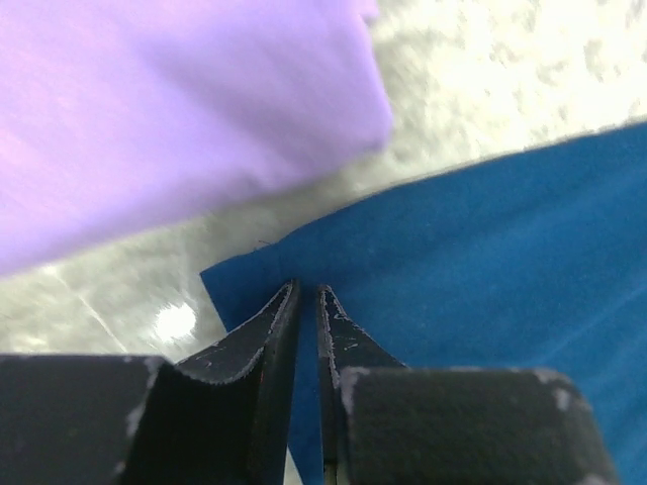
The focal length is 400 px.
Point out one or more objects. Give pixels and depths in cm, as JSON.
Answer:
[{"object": "cloth", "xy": [485, 243], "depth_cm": 16.7}]

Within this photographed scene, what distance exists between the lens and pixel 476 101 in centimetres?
14.9

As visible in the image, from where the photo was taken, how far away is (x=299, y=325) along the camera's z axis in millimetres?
162

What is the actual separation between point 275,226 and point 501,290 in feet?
0.347

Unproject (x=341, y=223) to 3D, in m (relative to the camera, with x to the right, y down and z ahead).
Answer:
(0.007, -0.008, 0.151)

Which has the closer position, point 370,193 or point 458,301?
point 370,193

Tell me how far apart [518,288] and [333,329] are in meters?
0.118

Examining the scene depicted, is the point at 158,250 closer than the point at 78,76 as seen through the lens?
No

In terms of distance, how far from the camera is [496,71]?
0.148 m

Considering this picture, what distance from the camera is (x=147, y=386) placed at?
1.43 inches

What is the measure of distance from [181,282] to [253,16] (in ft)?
0.297

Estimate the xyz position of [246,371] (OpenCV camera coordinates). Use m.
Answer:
(-0.013, 0.022, 0.069)

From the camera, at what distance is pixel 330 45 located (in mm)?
113

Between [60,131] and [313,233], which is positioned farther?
[313,233]

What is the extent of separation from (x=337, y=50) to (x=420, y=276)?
0.310 ft

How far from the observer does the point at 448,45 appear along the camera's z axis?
5.57 inches

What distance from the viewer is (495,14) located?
0.466ft

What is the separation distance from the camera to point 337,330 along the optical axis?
9.6 centimetres
